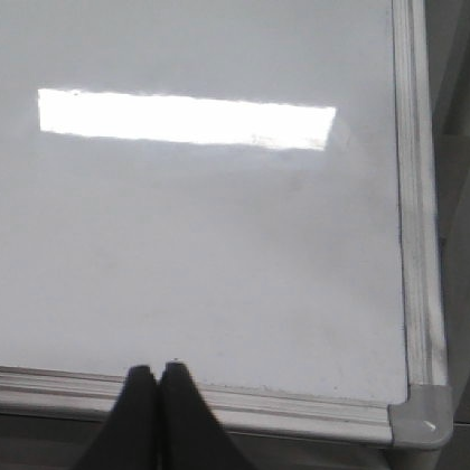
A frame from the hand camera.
What's the range from the camera to the whiteboard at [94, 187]?
a: 296 millimeters
b: 206 millimeters
a
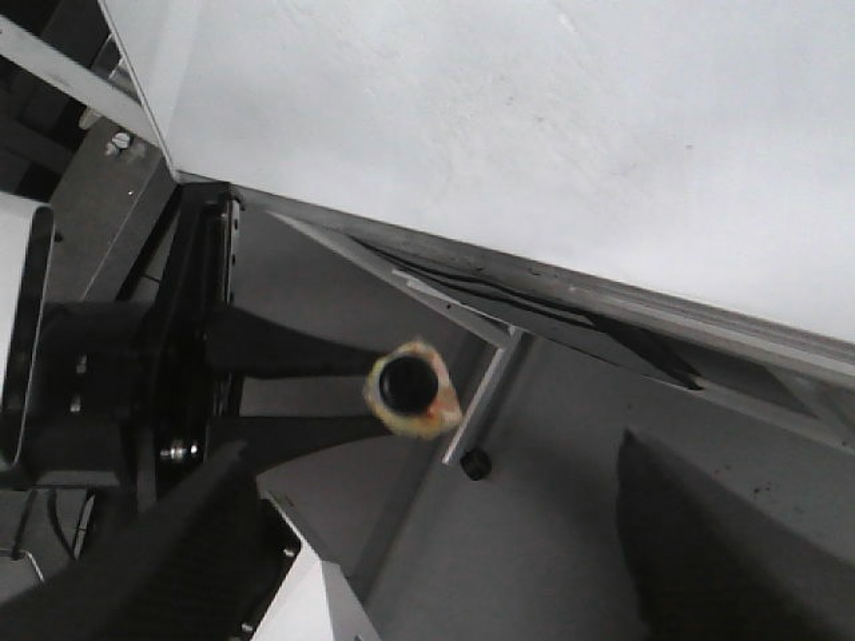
What's the range from the camera to the whiteboard at [657, 146]?
a: 627 millimeters
b: 397 millimeters
c: 160 millimeters
d: 252 millimeters
d
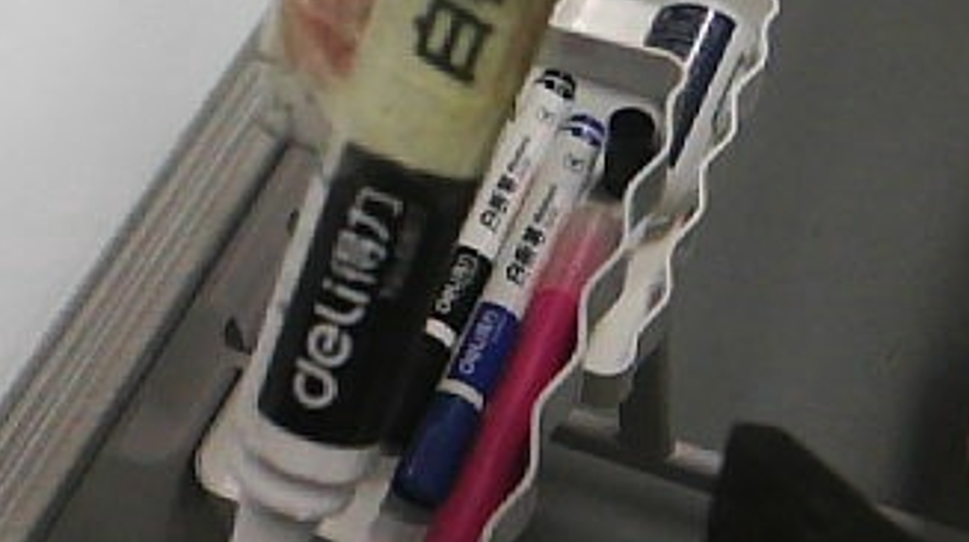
What's the range from the camera to the marker at [487, 345]?
a: 239 millimeters
b: 131 millimeters
c: 436 millimeters
c
